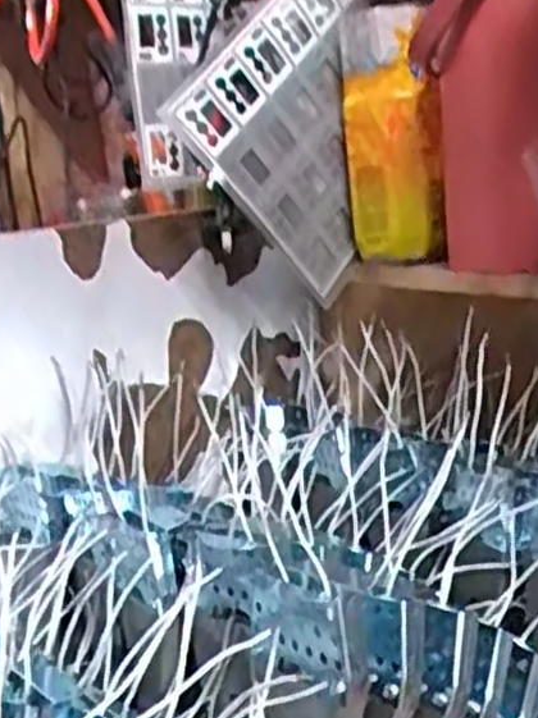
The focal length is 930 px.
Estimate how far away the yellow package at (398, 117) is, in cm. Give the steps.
Opposite edges: (386, 5), (398, 262)
Physical span ≈ 17.8 cm
Span in the image = √((398 − 386)² + (262 − 5)²) = 257 px
Distance from the camera = focal length × physical span ÷ span in the image = 930 × 17.8 ÷ 257 = 64.4 cm
